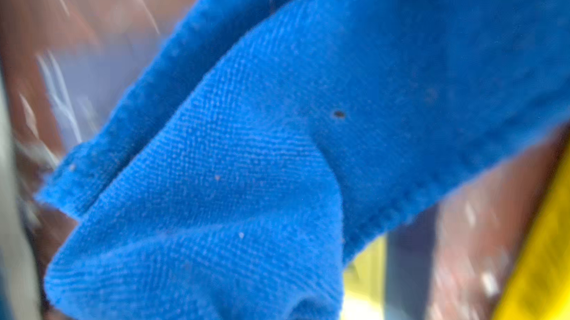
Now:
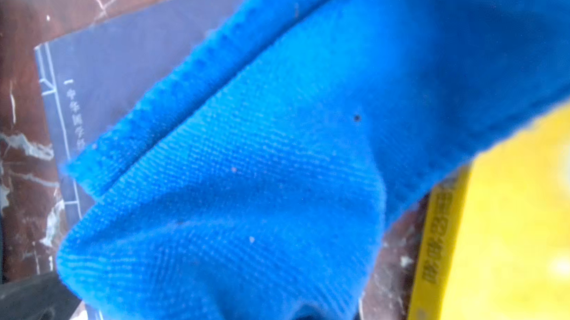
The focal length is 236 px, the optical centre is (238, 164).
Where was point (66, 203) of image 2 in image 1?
hidden
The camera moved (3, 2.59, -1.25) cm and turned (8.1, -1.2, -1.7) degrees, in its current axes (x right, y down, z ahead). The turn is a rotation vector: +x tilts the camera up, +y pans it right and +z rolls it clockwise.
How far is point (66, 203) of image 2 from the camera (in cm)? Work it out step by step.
Match in image 1: hidden, so can't triangulate
Depth by eye ≈ 11.6 cm
